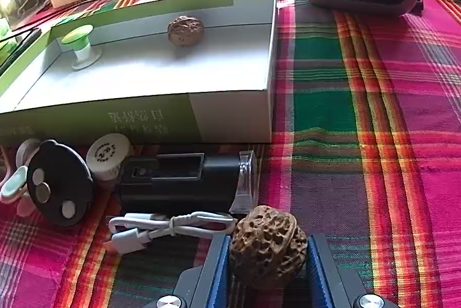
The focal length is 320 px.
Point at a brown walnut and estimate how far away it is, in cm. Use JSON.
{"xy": [268, 246], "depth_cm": 10.5}
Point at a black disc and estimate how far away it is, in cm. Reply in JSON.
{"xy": [60, 182], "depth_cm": 14.0}
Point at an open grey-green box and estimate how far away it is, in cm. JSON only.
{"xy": [186, 122], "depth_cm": 16.0}
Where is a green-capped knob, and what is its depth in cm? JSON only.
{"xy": [79, 44], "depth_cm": 23.6}
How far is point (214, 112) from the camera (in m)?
0.154
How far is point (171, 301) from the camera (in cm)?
7.9
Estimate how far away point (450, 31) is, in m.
0.253
